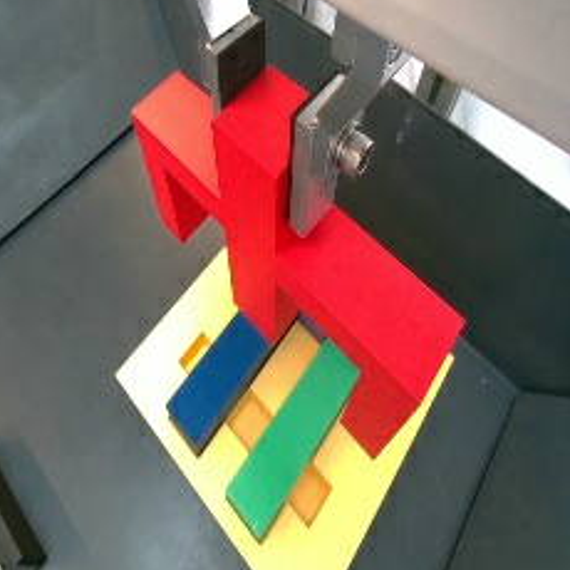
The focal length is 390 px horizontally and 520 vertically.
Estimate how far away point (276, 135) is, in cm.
13.2
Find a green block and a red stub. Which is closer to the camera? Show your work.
Green block: pixel (261, 486), depth: about 30.0 cm
Red stub: pixel (377, 311), depth: about 13.9 cm
Depths: 13.9 < 30.0
Closer to the camera: red stub
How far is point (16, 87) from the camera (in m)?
0.480
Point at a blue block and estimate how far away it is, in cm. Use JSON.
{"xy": [204, 402], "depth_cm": 32.5}
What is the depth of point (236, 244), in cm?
17.4
